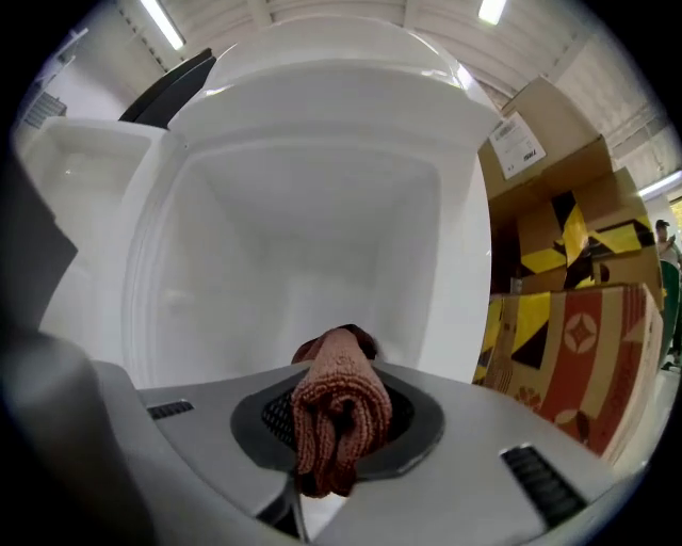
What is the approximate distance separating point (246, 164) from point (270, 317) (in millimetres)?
218

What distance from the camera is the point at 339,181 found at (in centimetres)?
13.2

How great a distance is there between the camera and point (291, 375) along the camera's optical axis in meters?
0.075

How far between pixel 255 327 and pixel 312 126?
282 mm

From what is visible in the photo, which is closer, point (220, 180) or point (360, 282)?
point (220, 180)

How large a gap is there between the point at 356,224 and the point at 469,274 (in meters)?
0.151

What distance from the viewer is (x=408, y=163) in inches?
3.73

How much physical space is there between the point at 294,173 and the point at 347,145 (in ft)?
0.187

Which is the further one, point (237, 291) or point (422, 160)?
point (237, 291)

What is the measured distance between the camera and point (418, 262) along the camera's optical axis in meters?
0.103

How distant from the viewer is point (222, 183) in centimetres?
14.3

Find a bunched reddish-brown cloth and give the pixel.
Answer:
(342, 404)

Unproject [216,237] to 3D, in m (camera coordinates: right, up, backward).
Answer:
(-0.157, 0.044, -0.170)

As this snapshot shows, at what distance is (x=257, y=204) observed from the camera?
0.188 metres

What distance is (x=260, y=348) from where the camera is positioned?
0.240m

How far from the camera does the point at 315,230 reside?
0.769 feet

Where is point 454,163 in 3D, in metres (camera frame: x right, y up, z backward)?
(0.077, 0.074, -0.084)

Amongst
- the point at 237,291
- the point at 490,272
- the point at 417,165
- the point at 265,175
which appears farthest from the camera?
the point at 237,291
